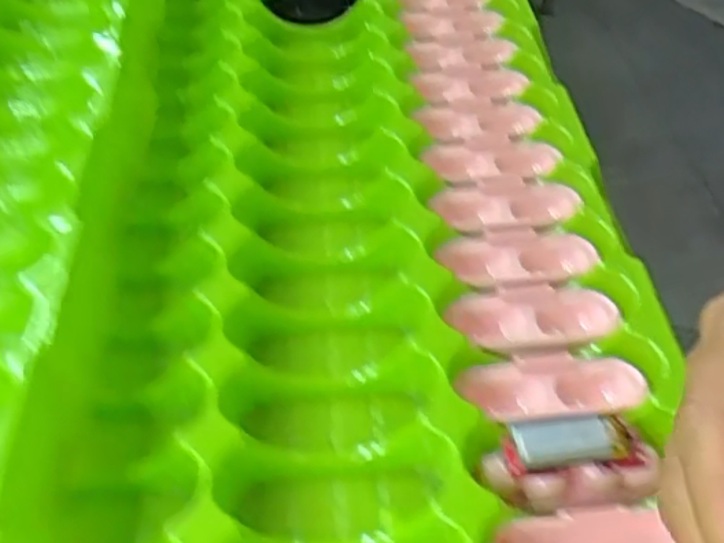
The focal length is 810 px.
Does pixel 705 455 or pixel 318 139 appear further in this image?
pixel 318 139

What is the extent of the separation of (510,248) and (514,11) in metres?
0.17

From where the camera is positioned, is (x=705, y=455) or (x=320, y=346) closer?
(x=705, y=455)

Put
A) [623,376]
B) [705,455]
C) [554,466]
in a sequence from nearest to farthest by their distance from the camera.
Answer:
[705,455]
[554,466]
[623,376]

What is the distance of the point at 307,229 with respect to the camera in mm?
341

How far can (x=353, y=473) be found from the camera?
0.872 feet

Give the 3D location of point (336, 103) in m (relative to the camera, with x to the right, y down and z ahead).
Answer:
(-0.012, -0.082, 0.397)

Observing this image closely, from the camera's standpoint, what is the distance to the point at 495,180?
1.120 feet

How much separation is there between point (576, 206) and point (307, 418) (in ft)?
0.46

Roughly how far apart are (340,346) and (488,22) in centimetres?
21.4

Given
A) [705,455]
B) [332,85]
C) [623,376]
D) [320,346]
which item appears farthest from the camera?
[332,85]

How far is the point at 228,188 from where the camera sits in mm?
333

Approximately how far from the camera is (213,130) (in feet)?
1.19

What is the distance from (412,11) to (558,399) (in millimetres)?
245

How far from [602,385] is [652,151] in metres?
1.24

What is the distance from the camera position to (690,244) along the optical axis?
1.23 m

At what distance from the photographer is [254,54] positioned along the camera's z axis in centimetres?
40.3

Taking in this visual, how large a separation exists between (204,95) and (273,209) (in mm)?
87

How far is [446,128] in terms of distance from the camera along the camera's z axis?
37.1 centimetres

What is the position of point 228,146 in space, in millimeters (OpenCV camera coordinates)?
(-57, -54, 352)

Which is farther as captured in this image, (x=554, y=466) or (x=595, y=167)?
(x=595, y=167)

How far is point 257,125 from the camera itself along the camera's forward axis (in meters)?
0.37

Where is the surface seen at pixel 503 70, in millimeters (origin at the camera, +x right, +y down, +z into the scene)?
(71, -100, 398)
